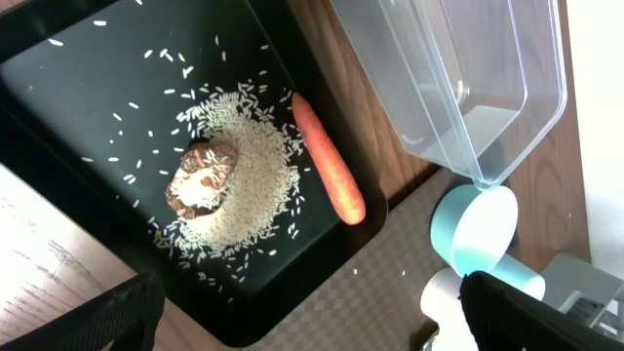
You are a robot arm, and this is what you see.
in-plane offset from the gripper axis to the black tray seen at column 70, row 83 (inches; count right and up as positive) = (-6.0, +1.5)
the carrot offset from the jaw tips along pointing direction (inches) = 7.3
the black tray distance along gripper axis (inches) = 5.2
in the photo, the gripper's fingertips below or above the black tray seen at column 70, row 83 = below
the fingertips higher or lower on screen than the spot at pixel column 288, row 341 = higher
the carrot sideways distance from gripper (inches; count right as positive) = +0.9
